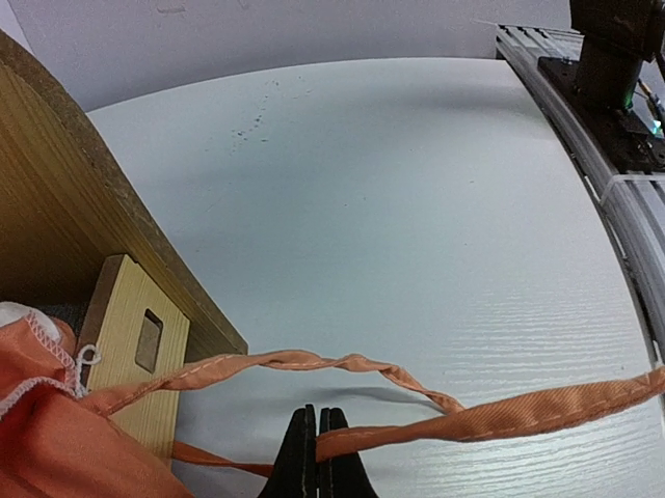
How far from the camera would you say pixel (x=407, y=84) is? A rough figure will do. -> 34 cm
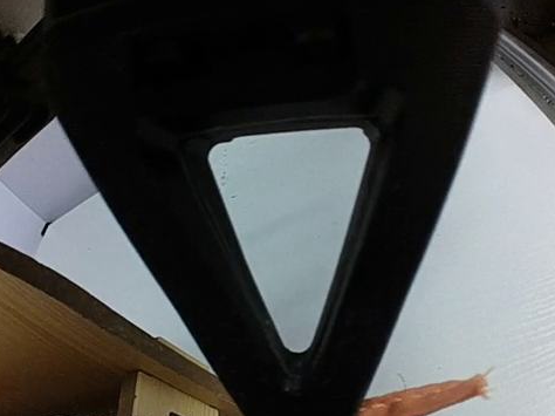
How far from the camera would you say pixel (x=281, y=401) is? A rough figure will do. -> 6 cm
